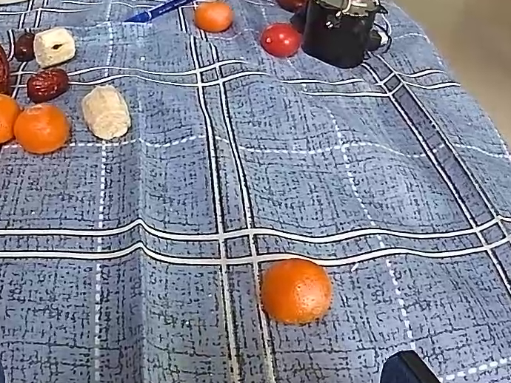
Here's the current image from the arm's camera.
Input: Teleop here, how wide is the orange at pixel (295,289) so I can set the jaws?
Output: 31 millimeters
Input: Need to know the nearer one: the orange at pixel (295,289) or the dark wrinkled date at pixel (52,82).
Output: The orange
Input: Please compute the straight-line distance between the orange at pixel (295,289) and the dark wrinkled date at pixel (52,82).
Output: 221 millimeters
